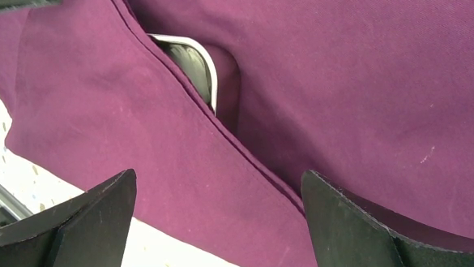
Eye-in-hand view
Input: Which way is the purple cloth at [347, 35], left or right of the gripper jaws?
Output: right
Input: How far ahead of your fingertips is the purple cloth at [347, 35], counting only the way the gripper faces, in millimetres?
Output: ~95 mm
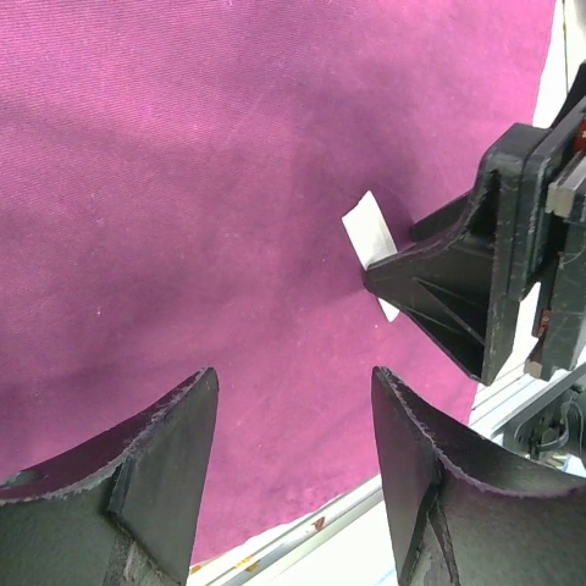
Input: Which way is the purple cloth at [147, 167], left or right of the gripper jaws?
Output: left
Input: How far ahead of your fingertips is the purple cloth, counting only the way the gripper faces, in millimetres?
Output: ~58 mm
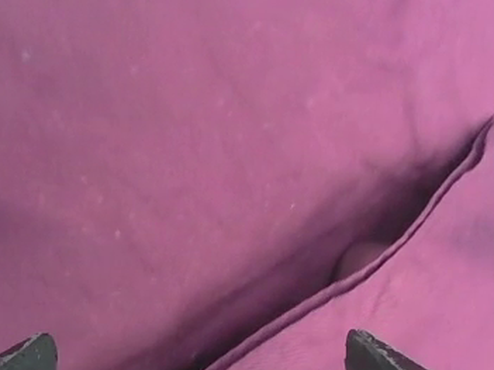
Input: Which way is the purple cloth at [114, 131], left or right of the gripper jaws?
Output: left
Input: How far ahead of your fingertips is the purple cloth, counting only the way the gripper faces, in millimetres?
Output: ~108 mm
